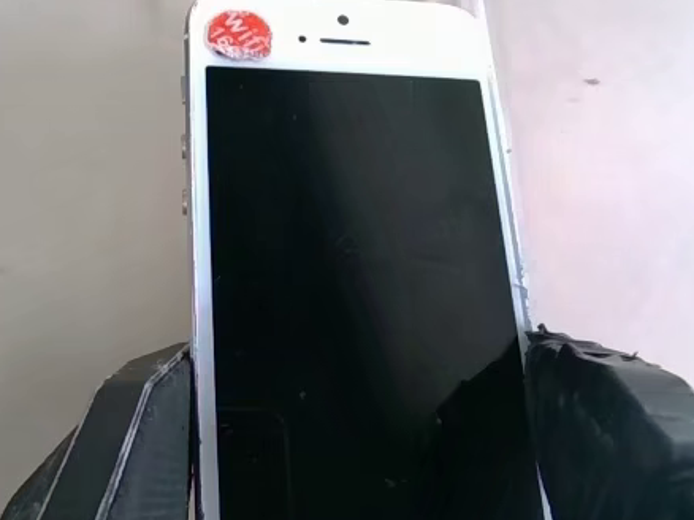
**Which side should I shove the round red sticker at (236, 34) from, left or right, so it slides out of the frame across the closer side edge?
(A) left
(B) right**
(B)

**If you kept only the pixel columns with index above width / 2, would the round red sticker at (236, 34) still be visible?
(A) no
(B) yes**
(A)

